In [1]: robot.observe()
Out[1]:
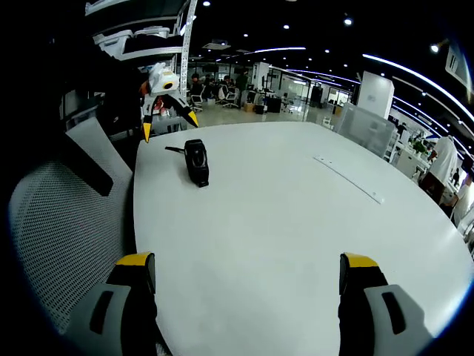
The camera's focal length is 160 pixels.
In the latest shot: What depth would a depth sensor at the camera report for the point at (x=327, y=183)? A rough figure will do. 416 millimetres
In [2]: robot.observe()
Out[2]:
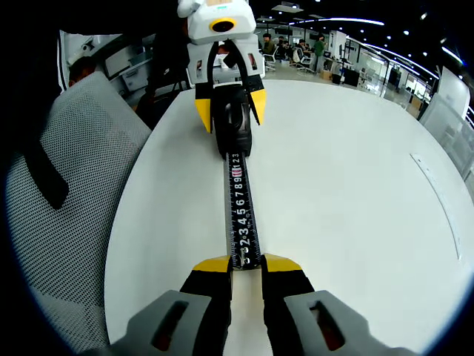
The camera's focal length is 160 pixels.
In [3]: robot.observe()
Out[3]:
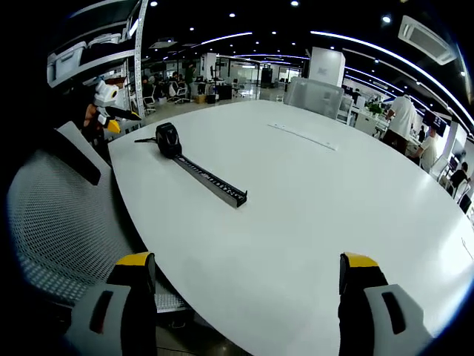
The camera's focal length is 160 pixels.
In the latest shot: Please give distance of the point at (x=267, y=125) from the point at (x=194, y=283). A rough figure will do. 617 millimetres
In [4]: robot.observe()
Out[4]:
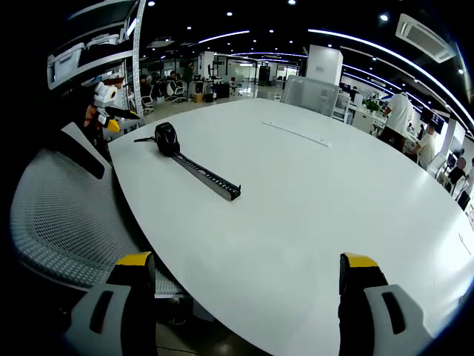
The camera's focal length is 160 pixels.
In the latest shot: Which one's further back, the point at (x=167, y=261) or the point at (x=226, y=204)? The point at (x=226, y=204)
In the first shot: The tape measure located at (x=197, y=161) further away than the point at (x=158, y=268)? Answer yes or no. Yes
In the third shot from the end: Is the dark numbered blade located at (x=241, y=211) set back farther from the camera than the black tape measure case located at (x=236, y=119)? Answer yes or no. No
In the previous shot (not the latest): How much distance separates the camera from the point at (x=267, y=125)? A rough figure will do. 630 millimetres
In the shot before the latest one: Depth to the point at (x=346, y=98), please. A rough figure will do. 2175 millimetres
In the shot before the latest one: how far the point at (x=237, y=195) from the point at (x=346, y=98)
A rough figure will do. 3181 millimetres
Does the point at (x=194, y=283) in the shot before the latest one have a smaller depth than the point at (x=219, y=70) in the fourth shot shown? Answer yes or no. Yes
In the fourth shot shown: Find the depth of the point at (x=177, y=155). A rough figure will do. 394 millimetres
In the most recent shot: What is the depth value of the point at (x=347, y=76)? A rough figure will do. 4304 millimetres
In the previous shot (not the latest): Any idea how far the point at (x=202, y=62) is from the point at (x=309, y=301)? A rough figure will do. 6893 millimetres
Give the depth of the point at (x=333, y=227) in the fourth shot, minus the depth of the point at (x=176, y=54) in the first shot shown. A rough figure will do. -874 millimetres
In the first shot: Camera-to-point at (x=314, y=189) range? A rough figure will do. 380 millimetres
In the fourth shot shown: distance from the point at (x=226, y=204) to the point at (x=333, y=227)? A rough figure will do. 205 millimetres
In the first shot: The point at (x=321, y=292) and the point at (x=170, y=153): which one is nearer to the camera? The point at (x=321, y=292)
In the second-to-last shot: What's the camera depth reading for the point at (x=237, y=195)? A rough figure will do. 273 millimetres
